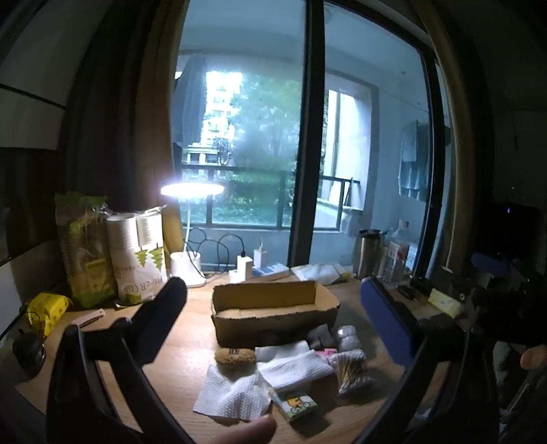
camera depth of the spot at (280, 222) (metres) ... 0.823
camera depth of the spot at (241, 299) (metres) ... 0.468
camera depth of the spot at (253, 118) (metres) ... 0.706
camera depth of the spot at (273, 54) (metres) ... 0.655
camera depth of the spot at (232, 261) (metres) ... 0.786
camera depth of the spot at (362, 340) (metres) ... 0.365
